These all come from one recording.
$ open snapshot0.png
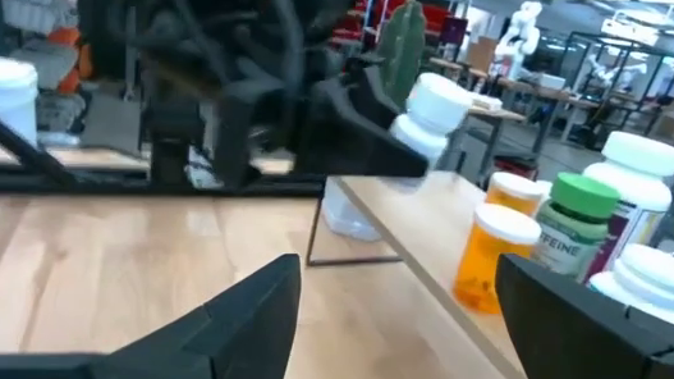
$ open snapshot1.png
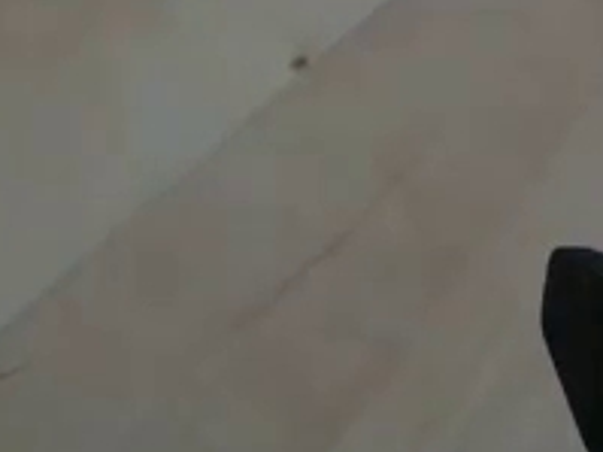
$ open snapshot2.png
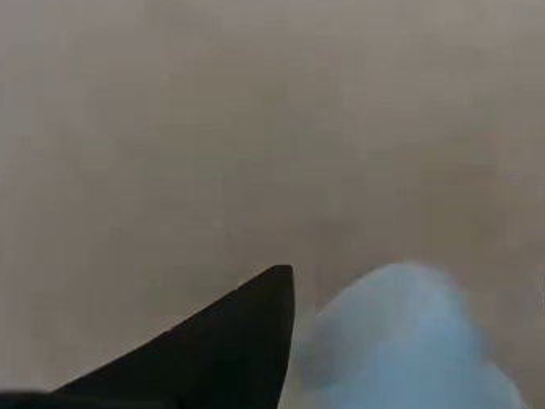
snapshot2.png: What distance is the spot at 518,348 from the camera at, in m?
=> approx. 0.13 meters
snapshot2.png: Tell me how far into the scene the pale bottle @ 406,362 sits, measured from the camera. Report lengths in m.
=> approx. 0.13 meters
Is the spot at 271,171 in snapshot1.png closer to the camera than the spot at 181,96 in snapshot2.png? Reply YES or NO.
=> NO
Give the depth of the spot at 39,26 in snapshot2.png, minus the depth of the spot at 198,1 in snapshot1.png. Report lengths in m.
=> -0.08 meters
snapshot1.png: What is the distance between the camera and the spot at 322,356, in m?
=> approx. 0.16 meters
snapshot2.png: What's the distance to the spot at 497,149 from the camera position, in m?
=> approx. 0.12 meters
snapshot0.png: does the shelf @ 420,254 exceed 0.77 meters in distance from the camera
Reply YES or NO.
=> NO
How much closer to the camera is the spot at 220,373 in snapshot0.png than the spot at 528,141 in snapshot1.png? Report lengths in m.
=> 0.15 meters
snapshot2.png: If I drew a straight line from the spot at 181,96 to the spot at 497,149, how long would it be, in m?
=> approx. 0.07 meters
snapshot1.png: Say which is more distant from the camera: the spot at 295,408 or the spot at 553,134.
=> the spot at 553,134
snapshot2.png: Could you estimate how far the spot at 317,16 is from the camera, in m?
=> approx. 0.11 meters
